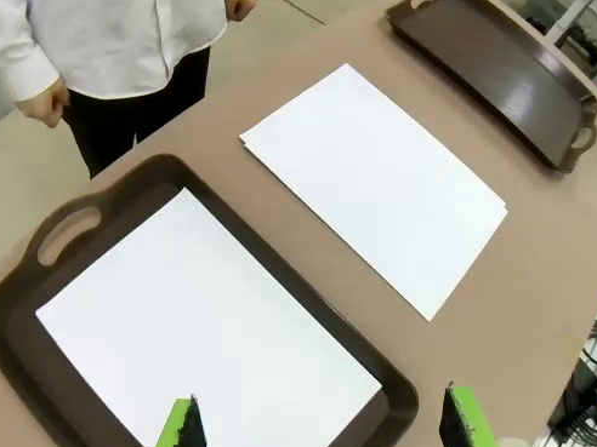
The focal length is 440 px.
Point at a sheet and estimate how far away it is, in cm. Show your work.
Location: (375, 182)
Edge pixels: (295, 98), (470, 266)
Size in pixels = sqrt((470 - 295)^2 + (266 - 98)^2) = 243 px
Actual size: about 31.0 cm
Distance from the camera = focal length * actual size / size in pixels = 440 * 31.0 / 243 = 56.1 cm
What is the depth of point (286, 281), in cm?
44.7
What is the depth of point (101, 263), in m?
0.423
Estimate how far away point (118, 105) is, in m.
0.693
